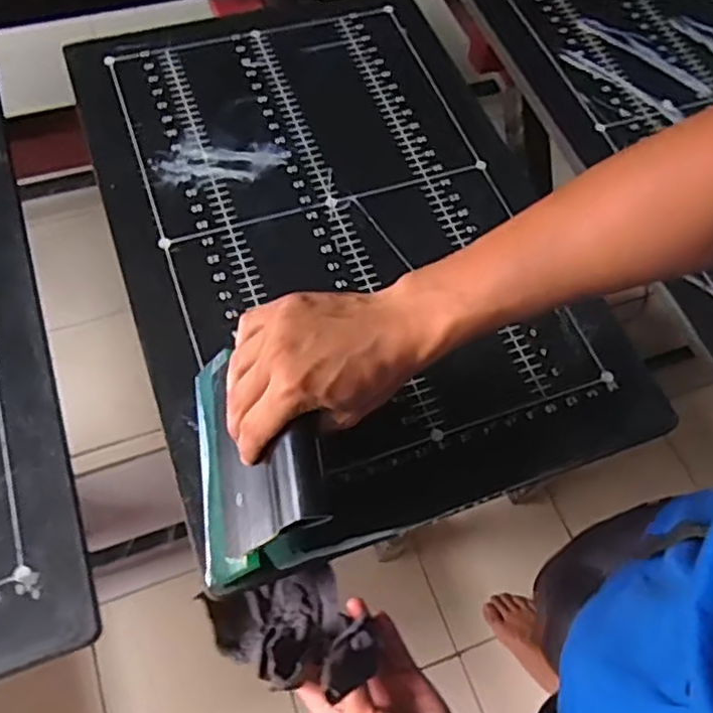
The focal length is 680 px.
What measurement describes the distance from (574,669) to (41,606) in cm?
36.5

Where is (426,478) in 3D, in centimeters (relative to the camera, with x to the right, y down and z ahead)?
(5.5, 9.5, 53.3)

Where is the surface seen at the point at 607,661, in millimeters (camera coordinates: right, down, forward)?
(164, 198, 448)

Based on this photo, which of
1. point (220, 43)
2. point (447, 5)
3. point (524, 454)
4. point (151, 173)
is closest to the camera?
point (524, 454)

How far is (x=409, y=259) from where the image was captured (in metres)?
0.629

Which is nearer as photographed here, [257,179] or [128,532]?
[257,179]

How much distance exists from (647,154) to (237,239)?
0.375 metres

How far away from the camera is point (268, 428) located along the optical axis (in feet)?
1.370

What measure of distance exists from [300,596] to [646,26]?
771 mm

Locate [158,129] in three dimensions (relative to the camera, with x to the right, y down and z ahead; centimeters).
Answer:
(-20.0, -23.0, 68.5)

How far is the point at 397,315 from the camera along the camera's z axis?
0.411 metres

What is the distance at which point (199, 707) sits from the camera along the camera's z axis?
1232 mm

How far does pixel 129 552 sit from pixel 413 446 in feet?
2.897

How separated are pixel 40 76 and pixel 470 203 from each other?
0.527m

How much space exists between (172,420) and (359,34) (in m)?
0.507

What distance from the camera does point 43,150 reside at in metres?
0.733

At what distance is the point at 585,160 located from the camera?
71.7 centimetres

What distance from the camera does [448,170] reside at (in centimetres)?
68.3

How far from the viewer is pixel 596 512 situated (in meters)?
1.463

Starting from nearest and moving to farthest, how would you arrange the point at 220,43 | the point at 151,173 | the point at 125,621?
the point at 151,173, the point at 220,43, the point at 125,621

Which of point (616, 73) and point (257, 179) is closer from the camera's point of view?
point (257, 179)

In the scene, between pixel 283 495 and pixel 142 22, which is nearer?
pixel 283 495

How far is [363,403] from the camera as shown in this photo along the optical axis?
1.397 feet
